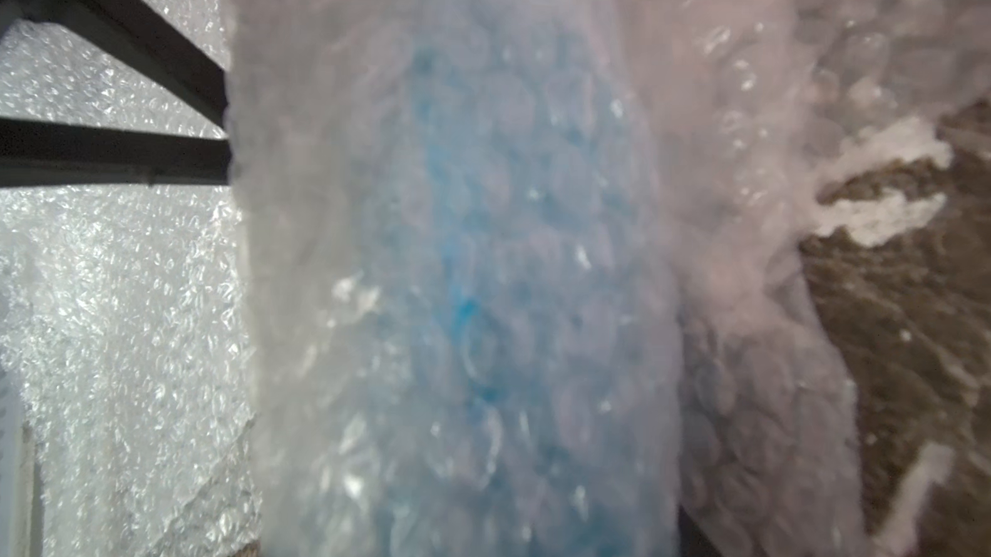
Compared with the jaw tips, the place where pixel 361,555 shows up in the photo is lower.
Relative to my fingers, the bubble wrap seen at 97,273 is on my left.
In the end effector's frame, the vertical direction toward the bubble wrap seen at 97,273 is down.
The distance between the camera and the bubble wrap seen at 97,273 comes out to 8.6 in.
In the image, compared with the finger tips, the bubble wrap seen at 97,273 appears higher.
